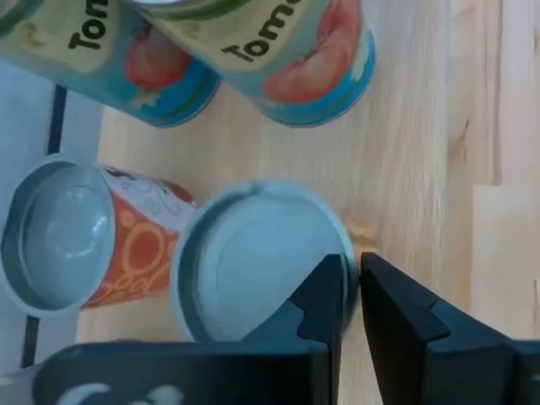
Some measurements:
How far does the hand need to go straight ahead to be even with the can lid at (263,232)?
0.4 inches
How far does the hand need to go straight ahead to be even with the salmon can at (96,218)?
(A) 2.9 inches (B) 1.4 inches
(B) 1.4 inches
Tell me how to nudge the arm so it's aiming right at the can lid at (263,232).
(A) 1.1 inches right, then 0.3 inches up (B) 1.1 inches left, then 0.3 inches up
(B) 1.1 inches left, then 0.3 inches up
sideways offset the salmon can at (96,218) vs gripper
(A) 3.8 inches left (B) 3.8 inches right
(A) 3.8 inches left
